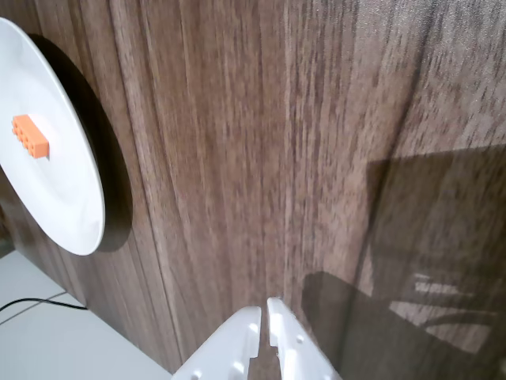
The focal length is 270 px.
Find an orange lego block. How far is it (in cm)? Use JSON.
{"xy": [31, 137], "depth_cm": 21.3}
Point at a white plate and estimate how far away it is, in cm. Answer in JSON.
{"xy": [67, 206], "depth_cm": 23.7}
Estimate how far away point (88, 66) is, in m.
0.168
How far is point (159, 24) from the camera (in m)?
0.127
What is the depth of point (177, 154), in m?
0.152
